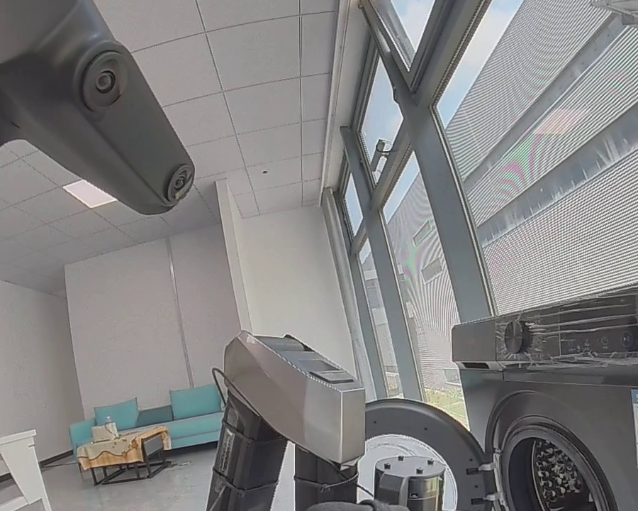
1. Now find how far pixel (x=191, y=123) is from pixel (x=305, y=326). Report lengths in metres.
2.94 metres.
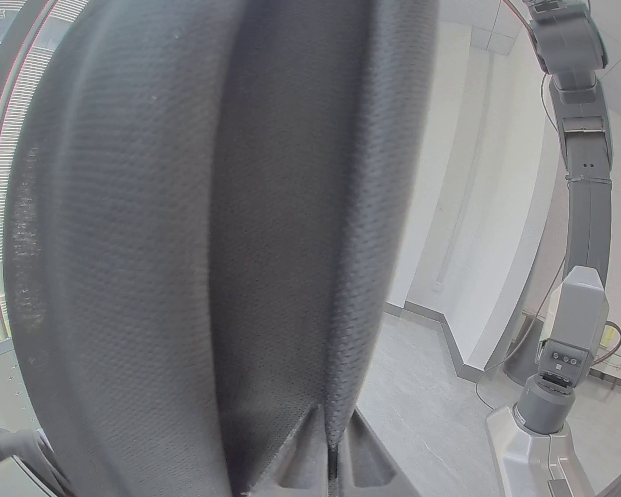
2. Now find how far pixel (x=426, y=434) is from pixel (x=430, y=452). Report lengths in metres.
0.08 metres.
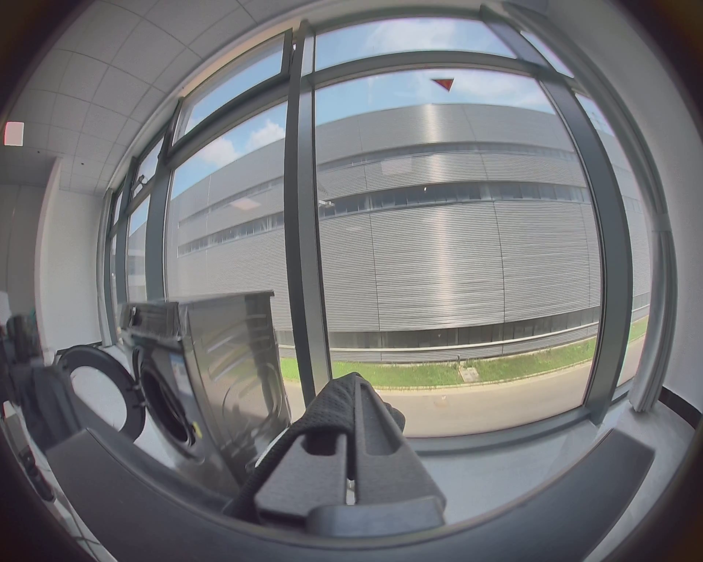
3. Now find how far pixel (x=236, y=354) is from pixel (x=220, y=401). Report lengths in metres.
0.14 metres.
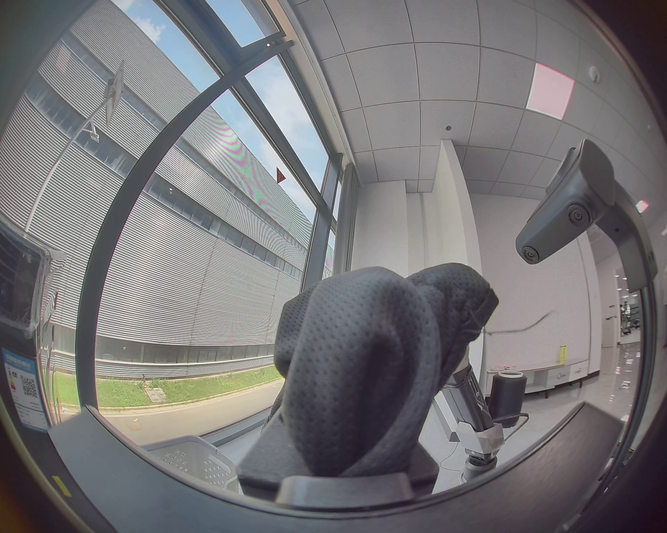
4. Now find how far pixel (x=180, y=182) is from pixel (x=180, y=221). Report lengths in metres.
0.17 metres.
